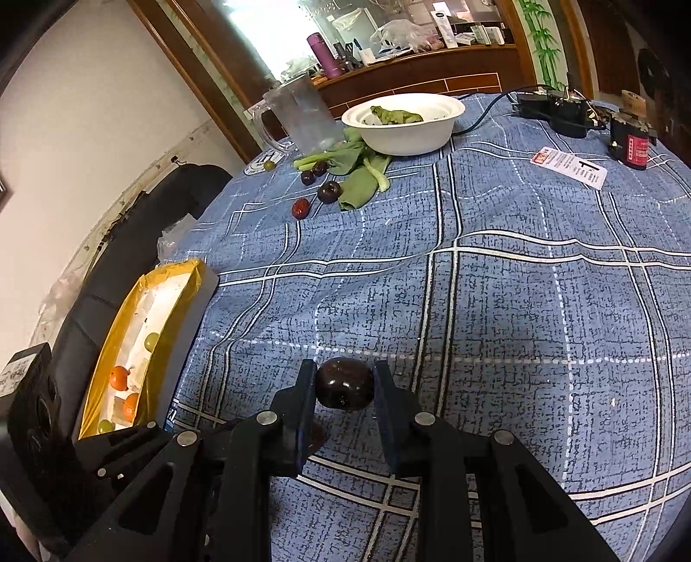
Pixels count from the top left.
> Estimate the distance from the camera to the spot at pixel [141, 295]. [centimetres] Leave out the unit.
33.9
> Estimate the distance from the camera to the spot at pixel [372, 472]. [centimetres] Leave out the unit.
11.6
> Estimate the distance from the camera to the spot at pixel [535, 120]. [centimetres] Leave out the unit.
23.3
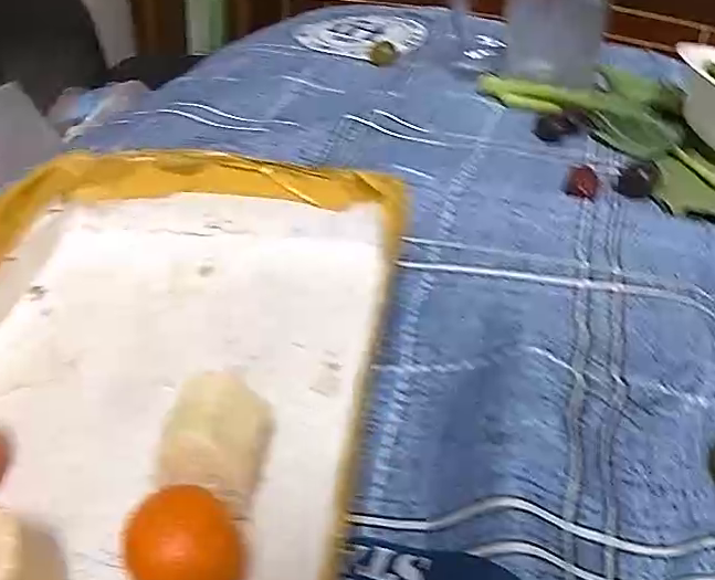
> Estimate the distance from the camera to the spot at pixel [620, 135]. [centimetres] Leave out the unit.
44.0
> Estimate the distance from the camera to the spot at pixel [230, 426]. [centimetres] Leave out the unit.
20.1
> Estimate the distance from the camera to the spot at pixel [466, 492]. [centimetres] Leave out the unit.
19.9
